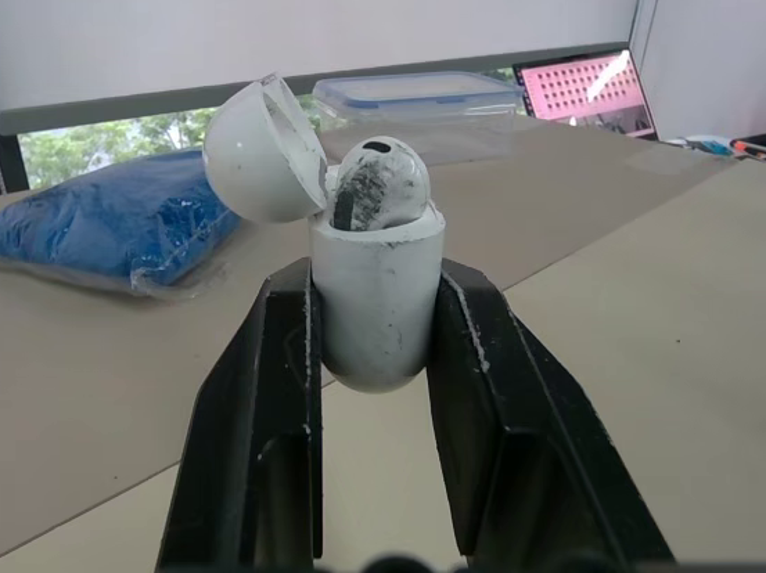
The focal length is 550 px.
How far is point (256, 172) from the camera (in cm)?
7.3
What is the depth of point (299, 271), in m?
0.086
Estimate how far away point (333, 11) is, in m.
0.788
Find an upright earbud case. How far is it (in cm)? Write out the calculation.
Position in the image: (376, 302)
Endpoints: (258, 82), (427, 347)
Size in pixels = √((427 − 258)² + (347 − 82)²) = 314 px
True size ≈ 4.6 cm
Depth = focal length × true size ÷ size in pixels = 550 × 4.6 ÷ 314 = 8.1 cm
